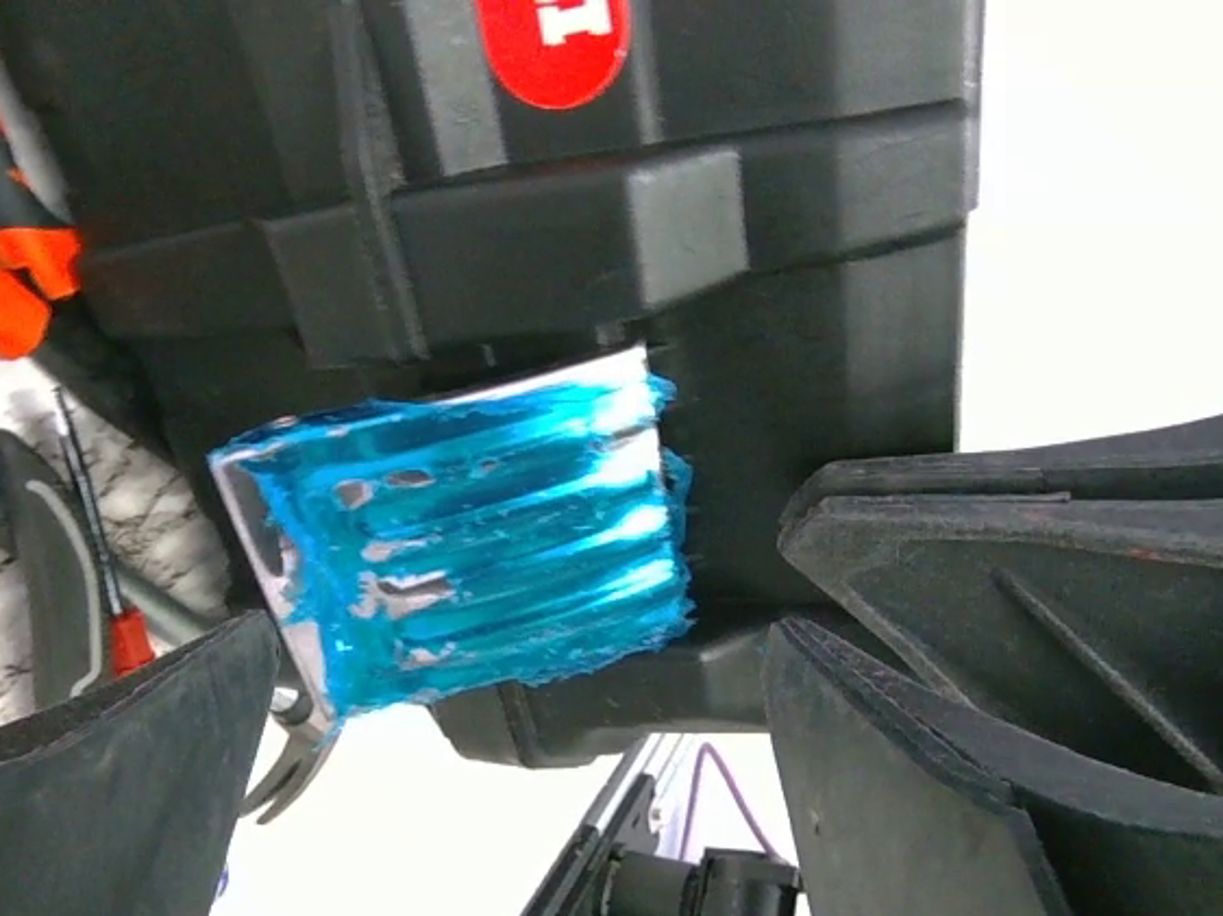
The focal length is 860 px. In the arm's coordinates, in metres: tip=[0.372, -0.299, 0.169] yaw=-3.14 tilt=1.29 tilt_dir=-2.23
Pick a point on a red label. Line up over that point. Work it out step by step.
Red label: at (556, 53)
Where the gripper would land: (25, 606)
Gap right in the image ≈ 0.004 m
Gap up in the image ≈ 0.103 m
Image right, in the arm's axes = (cos(yaw), sin(yaw)) = (cos(-3.14), sin(-3.14)) = (-1.000, -0.002)
Image up, in the arm's axes = (-sin(yaw), cos(yaw)) = (0.002, -1.000)
Move = gap right × image right + gap up × image up = 0.004 × (-1.000, -0.002) + 0.103 × (0.002, -1.000) = (-0.004, -0.103) m
Goal = tip + move = (0.372, -0.299) + (-0.004, -0.103) = (0.368, -0.402) m
Distance to move = √((-0.004)² + (-0.103)²) = 0.103 m
Lined up to begin with (within 0.02 m)? 0.103 ≥ 0.02, so no
